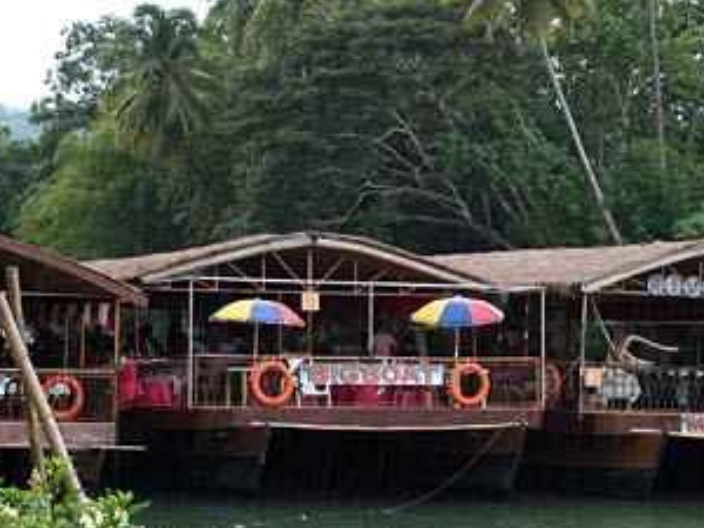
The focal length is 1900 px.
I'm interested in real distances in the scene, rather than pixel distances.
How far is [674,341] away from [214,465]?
8.86 meters

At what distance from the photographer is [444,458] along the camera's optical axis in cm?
2420

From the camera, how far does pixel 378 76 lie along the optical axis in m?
38.9

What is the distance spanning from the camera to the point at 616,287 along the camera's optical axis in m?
24.7

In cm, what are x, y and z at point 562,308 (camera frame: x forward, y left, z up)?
(2706, -300, -64)

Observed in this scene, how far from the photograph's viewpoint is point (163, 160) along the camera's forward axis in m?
45.9

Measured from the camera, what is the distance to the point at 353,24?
3911cm

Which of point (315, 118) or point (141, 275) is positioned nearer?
point (141, 275)

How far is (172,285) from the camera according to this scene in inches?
922

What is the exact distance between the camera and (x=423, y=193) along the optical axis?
39.5 m

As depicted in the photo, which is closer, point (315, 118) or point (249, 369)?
point (249, 369)

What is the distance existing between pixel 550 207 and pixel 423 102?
3.53 meters

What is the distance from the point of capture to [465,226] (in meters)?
41.6

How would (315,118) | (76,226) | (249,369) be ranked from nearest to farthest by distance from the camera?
(249,369)
(315,118)
(76,226)

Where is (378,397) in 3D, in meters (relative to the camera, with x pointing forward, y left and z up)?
(22.60, -0.32, -1.59)

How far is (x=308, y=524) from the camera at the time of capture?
811 inches

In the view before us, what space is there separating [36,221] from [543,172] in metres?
16.6

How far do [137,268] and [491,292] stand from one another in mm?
4680

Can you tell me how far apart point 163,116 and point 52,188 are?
21.9ft

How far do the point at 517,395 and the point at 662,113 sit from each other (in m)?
20.5

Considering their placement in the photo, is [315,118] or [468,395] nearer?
[468,395]

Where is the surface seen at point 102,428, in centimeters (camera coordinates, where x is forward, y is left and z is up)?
(2020, 265, -174)

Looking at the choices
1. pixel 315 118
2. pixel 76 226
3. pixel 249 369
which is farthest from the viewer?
pixel 76 226
